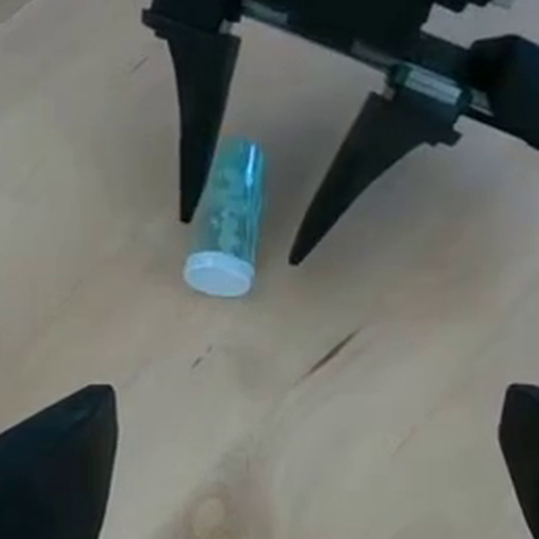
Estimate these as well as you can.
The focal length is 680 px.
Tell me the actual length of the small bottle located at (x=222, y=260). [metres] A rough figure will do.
It's about 0.07 metres long.

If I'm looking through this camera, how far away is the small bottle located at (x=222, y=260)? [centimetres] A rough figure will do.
Somewhere near 26 centimetres.

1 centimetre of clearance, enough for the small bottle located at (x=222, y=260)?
No

